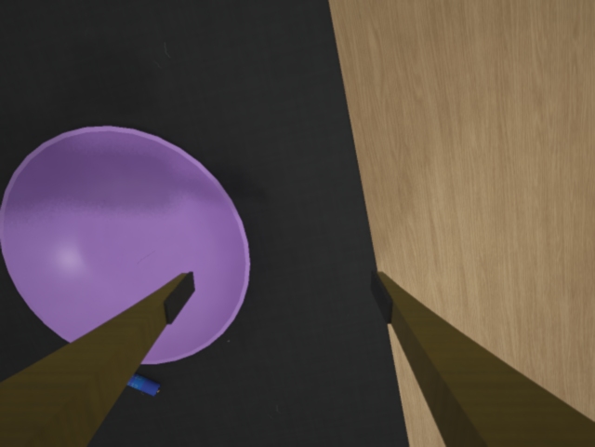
Depth reading at the battery located at x=144, y=385?
a) 160 millimetres b) 284 millimetres
=> b
In this picture, how far from the camera is the bowl located at x=123, y=236?
a) 127 millimetres b) 251 millimetres
=> b
How do the spot at pixel x=556, y=234 and the spot at pixel x=23, y=138 compare, which is closer to the camera?
a) the spot at pixel x=556, y=234 b) the spot at pixel x=23, y=138
=> b
Of the spot at pixel x=264, y=316 and the spot at pixel x=315, y=123, which one is farther from the camera?
a) the spot at pixel x=315, y=123 b) the spot at pixel x=264, y=316
=> b
From the bowl located at x=123, y=236, how far is the spot at pixel x=449, y=80?
a) 601 millimetres b) 1527 millimetres c) 958 millimetres
=> c
So how far away from us is the spot at pixel x=56, y=0 in this picture?
a) 372 millimetres b) 211 millimetres
=> b
